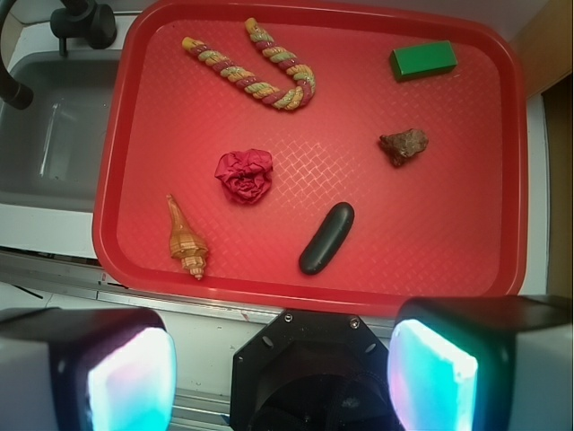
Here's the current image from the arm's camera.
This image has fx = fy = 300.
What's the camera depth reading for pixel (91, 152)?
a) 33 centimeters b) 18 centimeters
a
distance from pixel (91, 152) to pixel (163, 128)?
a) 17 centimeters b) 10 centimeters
b
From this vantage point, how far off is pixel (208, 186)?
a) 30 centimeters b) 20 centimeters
a
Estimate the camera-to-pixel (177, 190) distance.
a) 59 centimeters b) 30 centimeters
b
